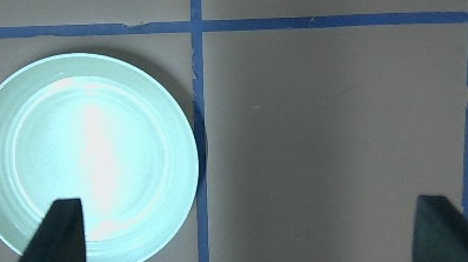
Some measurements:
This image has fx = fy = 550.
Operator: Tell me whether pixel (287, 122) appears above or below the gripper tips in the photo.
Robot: above
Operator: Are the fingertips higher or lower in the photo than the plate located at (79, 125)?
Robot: lower
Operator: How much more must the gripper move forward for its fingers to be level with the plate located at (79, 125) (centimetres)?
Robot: roughly 31.2 cm
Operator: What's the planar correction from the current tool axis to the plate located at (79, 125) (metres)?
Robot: 0.131 m left, then 0.068 m down
